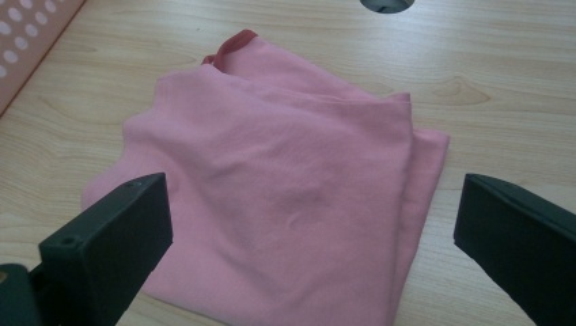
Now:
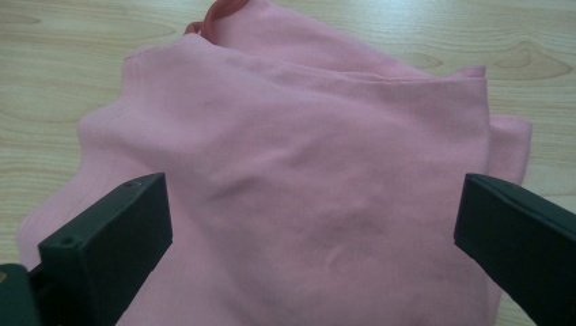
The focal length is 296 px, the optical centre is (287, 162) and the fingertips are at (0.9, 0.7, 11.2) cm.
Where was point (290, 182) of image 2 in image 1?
[266, 167]
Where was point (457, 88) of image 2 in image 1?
[389, 108]
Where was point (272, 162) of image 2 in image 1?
[255, 153]
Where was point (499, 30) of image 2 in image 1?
[438, 67]
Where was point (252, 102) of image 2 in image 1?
[244, 113]
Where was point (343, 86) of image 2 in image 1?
[311, 104]
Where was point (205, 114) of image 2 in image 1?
[212, 120]
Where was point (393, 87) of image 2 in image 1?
[346, 106]
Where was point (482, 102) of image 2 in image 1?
[407, 119]
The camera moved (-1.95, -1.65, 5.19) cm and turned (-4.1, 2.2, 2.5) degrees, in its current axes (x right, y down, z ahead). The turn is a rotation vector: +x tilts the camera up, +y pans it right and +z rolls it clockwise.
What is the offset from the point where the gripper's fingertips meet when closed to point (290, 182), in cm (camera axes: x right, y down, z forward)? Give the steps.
Same point in image 1: (266, 167)
Lens distortion: small
Without the rotation = (266, 167) rotated by (4.1, -2.2, -2.5) degrees = (254, 147)
Parallax in x = 254 - 290 = -36 px
Pixels from centre = 254 - 287 = -33 px
Depth = (focal length * move right - pixels from centre * move ahead) / parallax = (296 * (-1.95) - (-33) * 5.19) / (-36) = (-577.2 - (-171.27)) / (-36) = -405.93 / (-36) = 11.3 cm
Right of the camera = (x - centre x) * depth / focal length = (290 - 287) * 11.3 / 296 = 0.1 cm
Down from the camera = (y - centre y) * depth / focal length = (182 - 162) * 11.3 / 296 = 0.8 cm
Offset = (right, down, depth) - fingertips = (0.1, 0.8, 11.3) - (0.9, 0.7, 11.2) = (-0.8, 0.1, 0.1) cm
Would closing now pinch that exact spot? yes
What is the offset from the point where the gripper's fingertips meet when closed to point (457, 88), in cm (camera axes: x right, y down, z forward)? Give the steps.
Same point in image 1: (389, 108)
Lens distortion: small
Without the rotation = (389, 108) rotated by (4.1, -2.2, -2.5) degrees = (375, 82)
Parallax in x = 375 - 457 = -82 px
Pixels from centre = 375 - 287 = 88 px
Depth = (focal length * move right - pixels from centre * move ahead) / parallax = (296 * (-1.95) - 88 * 5.19) / (-82) = (-577.2 - 456.72) / (-82) = -1033.92 / (-82) = 12.6 cm
Right of the camera = (x - centre x) * depth / focal length = (457 - 287) * 12.6 / 296 = 7.2 cm
Down from the camera = (y - centre y) * depth / focal length = (88 - 162) * 12.6 / 296 = -3.1 cm
Offset = (right, down, depth) - fingertips = (7.2, -3.1, 12.6) - (0.9, 0.7, 11.2) = (6.3, -3.8, 1.4) cm
Would closing now pinch that exact spot? no
